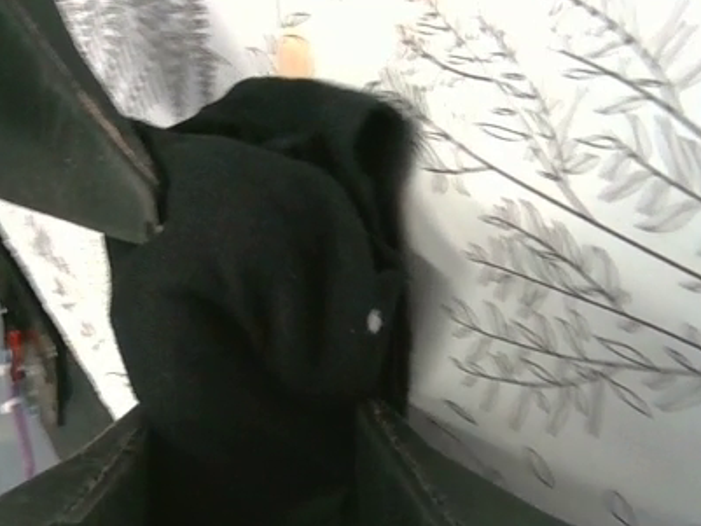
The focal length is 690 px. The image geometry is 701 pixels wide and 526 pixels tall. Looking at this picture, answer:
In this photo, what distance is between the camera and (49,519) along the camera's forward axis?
7.4 cm

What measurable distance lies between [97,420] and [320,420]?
248 millimetres

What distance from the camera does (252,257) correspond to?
12.4 centimetres

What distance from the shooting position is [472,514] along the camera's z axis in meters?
0.083

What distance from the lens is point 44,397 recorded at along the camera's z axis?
1.321 ft

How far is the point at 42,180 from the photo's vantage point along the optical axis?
0.148 meters

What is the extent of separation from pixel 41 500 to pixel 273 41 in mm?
117

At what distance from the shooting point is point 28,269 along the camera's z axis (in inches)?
15.12

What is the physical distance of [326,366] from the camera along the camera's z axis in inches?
5.10

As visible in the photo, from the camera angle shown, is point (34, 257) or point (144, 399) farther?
point (34, 257)

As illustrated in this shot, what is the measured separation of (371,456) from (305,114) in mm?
70

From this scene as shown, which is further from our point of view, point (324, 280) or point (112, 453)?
point (324, 280)

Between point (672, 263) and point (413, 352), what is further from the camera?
point (413, 352)

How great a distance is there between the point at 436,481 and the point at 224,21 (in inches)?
5.13

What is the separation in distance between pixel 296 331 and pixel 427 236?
3.2 cm

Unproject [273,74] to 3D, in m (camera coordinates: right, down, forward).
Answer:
(-0.018, -0.044, 0.165)

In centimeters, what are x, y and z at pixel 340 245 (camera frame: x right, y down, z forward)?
(-0.2, -0.3, 12.8)

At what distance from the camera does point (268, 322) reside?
5.00 inches

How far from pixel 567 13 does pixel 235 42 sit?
3.64 inches

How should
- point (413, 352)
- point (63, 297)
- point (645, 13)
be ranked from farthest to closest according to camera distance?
point (63, 297) → point (413, 352) → point (645, 13)

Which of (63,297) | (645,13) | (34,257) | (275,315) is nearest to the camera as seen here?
(645,13)

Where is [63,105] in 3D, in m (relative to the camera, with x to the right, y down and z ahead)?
(-0.057, -0.032, 0.135)

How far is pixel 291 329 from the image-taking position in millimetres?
126
